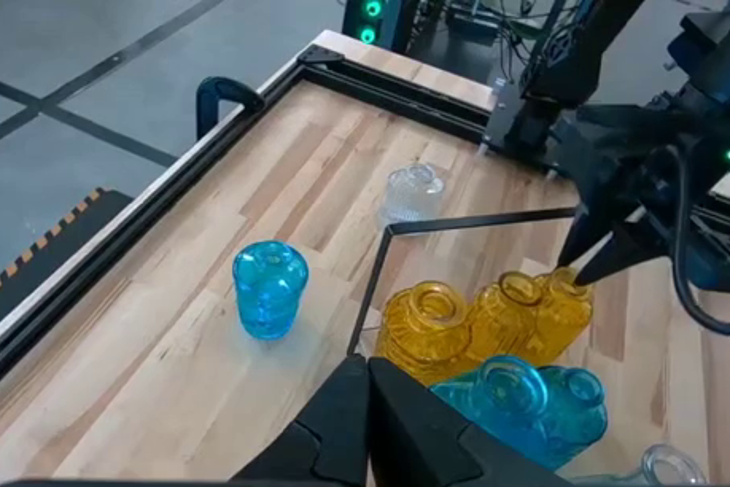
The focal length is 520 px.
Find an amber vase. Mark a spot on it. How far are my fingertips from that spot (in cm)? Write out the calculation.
Where the fingertips would meet: pixel (372, 380), depth ≈ 11.0 cm
Amber vase: pixel (425, 333), depth ≈ 38.7 cm
Ahead = object depth - fingertip depth = 38.7 - 11.0 = 27.7 cm
Right of the fingertips ≈ 6.5 cm
Down from the fingertips ≈ 1.3 cm
Total distance = sqrt(ahead^2 + right^2 + down^2) = sqrt(27.7^2 + 6.5^2 + 1.3^2) = 28.5 cm
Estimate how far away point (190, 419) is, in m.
0.458
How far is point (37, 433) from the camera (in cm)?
43.0
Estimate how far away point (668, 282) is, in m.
0.658
